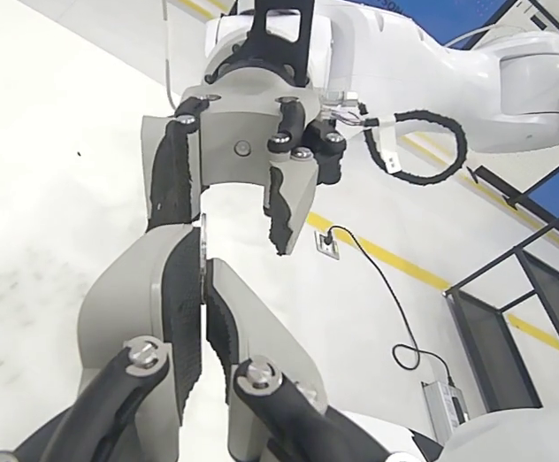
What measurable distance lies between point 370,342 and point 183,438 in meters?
1.568

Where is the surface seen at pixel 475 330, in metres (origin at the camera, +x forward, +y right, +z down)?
(2.251, 0.980, 0.504)

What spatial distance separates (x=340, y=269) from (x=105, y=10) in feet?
5.830

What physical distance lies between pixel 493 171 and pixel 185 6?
3.059 meters

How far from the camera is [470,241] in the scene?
3.173m

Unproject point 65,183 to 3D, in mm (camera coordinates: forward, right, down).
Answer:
(368, -196, -45)

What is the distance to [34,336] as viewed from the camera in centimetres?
26.4

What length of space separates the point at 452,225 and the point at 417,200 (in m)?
0.335

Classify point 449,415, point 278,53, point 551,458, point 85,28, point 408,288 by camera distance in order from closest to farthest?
1. point 278,53
2. point 551,458
3. point 449,415
4. point 85,28
5. point 408,288

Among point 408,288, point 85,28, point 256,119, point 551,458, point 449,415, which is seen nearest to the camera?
point 256,119

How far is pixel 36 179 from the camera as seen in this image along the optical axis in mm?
351

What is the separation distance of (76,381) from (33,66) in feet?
1.195

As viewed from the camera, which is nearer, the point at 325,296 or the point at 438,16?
the point at 325,296

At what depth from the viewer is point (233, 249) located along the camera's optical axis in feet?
1.538

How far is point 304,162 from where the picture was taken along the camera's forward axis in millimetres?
218

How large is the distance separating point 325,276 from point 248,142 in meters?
1.672

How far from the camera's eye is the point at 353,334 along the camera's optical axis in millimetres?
1729

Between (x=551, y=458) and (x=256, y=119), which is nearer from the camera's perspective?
(x=256, y=119)

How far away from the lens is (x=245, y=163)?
0.755 ft

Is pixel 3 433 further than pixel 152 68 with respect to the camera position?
No

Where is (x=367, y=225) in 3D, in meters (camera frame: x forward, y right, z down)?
(2.404, 0.469, -0.027)

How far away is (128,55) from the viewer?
202.9 cm

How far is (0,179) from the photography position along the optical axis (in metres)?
0.326
